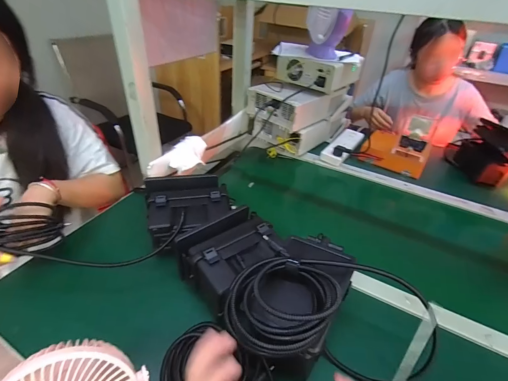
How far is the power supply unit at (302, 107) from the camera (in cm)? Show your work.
Opposite edges: (247, 91), (345, 99)
True span ≈ 35.3 cm
Apparent span = sqrt((345 - 247)^2 + (99 - 91)^2) = 98 px
Focal length ≈ 280 px
Depth = focal length * true span / apparent span = 280 * 35.3 / 98 = 100.9 cm
